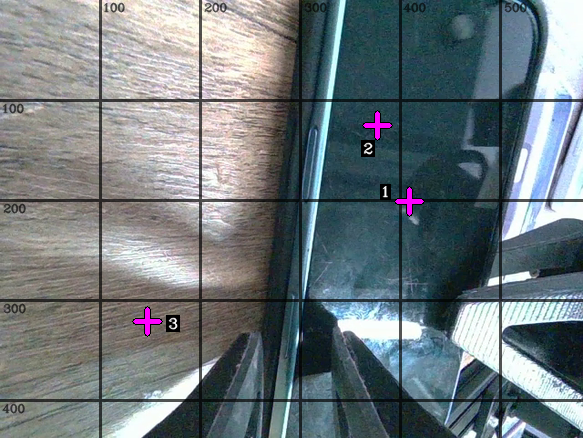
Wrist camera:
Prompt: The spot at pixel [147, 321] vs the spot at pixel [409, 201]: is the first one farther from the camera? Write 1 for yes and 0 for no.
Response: 0

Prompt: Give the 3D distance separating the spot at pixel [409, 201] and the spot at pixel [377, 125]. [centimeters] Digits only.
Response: 2.7

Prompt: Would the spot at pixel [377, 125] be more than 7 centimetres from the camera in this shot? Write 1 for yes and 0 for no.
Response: 1

